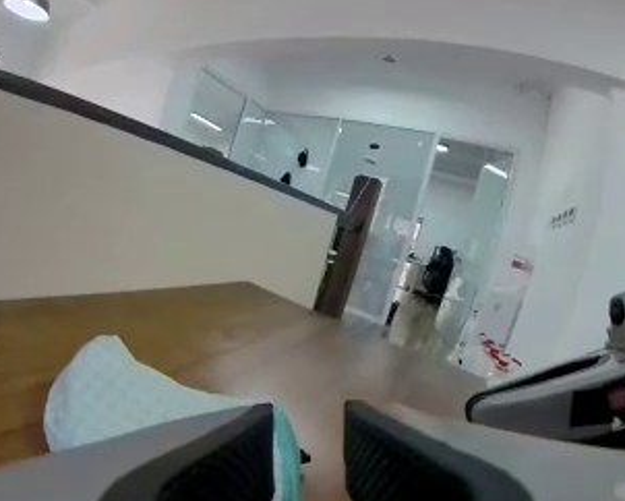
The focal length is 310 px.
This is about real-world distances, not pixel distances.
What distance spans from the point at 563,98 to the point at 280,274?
10.595 feet

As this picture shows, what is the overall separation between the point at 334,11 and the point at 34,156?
7.509 ft

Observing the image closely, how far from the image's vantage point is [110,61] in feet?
9.764

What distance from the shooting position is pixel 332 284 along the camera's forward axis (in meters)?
1.755

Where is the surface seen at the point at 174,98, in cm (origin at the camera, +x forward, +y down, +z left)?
(305.6, -167.0, 150.0)

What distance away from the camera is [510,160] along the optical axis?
3.139 m

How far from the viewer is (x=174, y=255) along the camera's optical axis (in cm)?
56.3

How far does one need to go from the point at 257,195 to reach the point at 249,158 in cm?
376.6

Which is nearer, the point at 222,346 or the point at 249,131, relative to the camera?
the point at 222,346

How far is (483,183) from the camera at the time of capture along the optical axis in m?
3.638

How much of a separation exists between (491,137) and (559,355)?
265.1 cm

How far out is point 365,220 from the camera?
1.824 metres

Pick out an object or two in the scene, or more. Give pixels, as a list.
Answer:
- pencil pouch [121, 392]

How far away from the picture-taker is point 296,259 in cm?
102.8

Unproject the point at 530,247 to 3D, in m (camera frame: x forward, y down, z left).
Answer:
(2.503, -0.031, -1.982)

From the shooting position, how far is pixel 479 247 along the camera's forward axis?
140.44 inches

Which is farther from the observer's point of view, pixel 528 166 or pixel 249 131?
pixel 249 131

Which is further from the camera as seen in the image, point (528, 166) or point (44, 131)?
point (528, 166)
